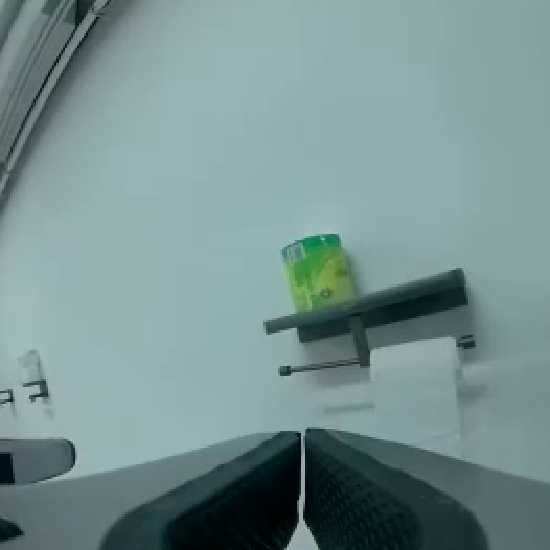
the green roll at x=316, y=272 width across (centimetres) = 9
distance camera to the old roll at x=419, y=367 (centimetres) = 36
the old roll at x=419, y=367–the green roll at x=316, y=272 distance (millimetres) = 183
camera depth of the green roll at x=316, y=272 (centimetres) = 44
